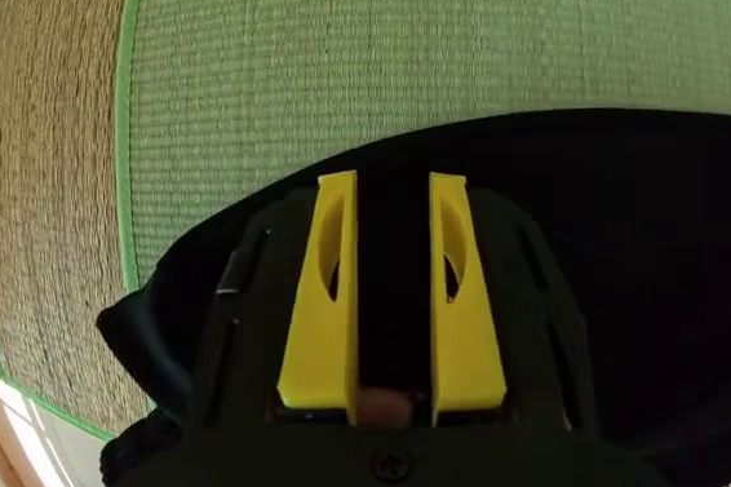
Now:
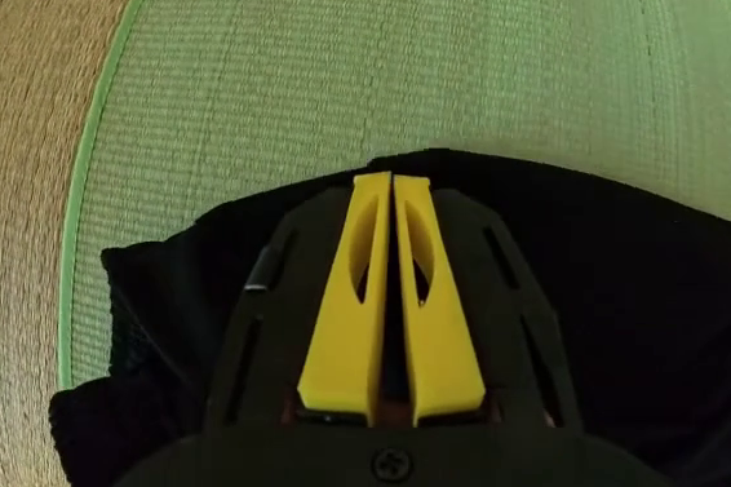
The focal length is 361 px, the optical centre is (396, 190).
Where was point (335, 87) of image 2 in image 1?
out of view
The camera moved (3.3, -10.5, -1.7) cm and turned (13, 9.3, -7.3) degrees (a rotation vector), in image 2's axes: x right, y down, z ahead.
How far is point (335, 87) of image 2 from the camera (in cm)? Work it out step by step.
Same point in image 1: out of view, so can't triangulate
Estimated depth ≈ 29.0 cm
